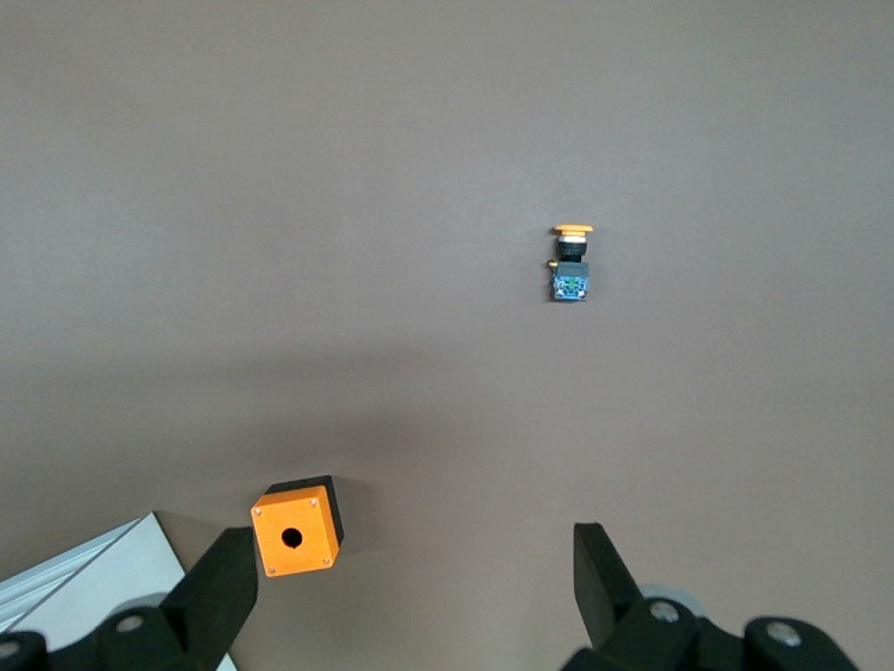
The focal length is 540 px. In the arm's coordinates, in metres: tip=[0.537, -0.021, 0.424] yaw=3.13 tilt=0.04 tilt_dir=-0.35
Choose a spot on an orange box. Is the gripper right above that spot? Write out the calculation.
Orange box: at (296, 517)
Where the gripper would land: (449, 352)
Gap right in the image ~ -0.155 m
Gap up in the image ~ -0.162 m
Image right, in the arm's axes = (cos(yaw), sin(yaw)) = (cos(3.13), sin(3.13)) = (-1.000, 0.012)
Image up, in the arm's axes = (-sin(yaw), cos(yaw)) = (-0.012, -1.000)
Move = gap right * image right + gap up * image up = -0.155 * (-1.000, 0.012) + (-0.162) * (-0.012, -1.000) = (0.157, 0.160) m
Goal = tip + move = (0.537, -0.021) + (0.157, 0.160) = (0.694, 0.139) m
Distance to move = sqrt(0.157**2 + 0.160**2) = 0.224 m
Lined up (within 0.02 m)? 0.224 >= 0.02, so no
